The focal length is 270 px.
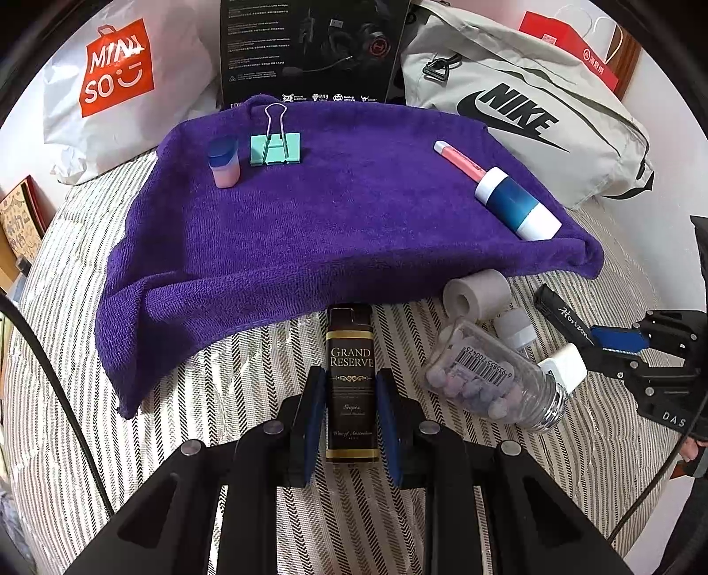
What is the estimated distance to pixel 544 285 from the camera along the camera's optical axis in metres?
0.163

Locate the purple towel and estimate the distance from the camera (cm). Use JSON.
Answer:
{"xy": [336, 212], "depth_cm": 17.5}

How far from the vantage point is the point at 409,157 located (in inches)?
8.91

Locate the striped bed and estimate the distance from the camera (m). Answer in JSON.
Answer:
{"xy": [221, 376], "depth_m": 0.120}

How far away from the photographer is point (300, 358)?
130mm

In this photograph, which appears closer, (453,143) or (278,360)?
(278,360)

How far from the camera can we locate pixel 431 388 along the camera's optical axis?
0.396 ft

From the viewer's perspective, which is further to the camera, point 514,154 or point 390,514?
point 514,154

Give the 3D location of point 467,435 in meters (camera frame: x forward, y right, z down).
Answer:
(0.119, 0.060, 0.066)

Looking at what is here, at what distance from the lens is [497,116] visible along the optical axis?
22.6 centimetres

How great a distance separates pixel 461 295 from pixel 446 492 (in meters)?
0.107

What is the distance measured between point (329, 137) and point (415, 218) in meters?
0.127

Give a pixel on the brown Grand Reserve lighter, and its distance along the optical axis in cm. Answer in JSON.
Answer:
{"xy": [352, 381], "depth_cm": 11.6}

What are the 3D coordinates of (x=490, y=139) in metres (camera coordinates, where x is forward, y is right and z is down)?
(0.232, 0.158, -0.188)

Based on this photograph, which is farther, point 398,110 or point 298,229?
point 398,110

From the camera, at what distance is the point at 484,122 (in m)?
0.240

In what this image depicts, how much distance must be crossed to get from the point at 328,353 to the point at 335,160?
0.168 metres

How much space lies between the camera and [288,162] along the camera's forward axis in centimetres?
19.4

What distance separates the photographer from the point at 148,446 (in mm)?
95

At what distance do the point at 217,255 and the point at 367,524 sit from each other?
16.5cm
